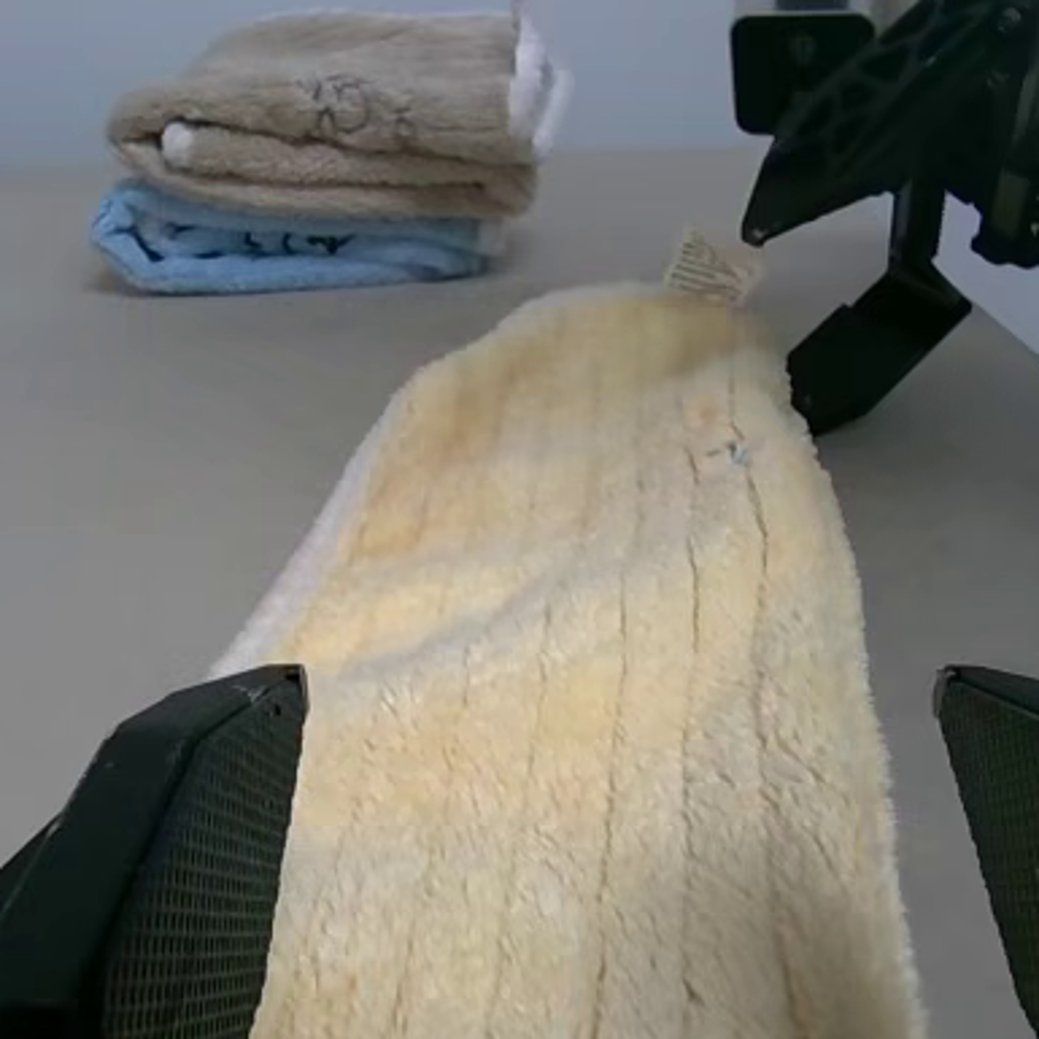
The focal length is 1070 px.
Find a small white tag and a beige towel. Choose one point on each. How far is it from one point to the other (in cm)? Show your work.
Small white tag: pixel (705, 271), depth ≈ 34.7 cm
Beige towel: pixel (327, 111), depth ≈ 35.4 cm
Difference across the image ≈ 13.7 cm
Depth difference = 35.4 - 34.7 = 0.7 cm
Distance = sqrt(difference across the image^2 + depth difference^2) = sqrt(13.7^2 + 0.7^2) = 13.7 cm
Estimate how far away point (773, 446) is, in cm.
24.2
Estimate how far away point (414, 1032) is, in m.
0.116
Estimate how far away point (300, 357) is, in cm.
34.2
